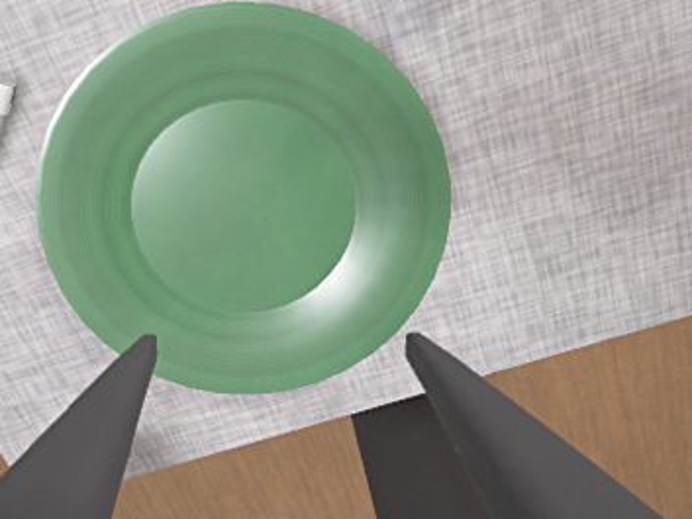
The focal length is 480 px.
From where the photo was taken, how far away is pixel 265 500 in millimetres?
1385

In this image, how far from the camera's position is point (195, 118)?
0.769 ft

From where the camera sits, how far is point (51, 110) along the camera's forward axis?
222 mm

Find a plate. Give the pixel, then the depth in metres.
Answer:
(244, 196), 0.257 metres

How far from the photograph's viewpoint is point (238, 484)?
1349 mm

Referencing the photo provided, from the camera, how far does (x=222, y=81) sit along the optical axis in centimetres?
22.6

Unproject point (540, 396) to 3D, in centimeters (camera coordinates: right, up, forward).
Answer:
(45.4, -32.4, 137.3)

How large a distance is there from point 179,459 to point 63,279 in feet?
0.508

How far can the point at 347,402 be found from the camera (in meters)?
0.332

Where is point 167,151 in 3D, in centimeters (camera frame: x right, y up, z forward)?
(-9.7, 5.8, 23.9)

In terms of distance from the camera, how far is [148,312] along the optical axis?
269 mm

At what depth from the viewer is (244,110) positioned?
238 millimetres
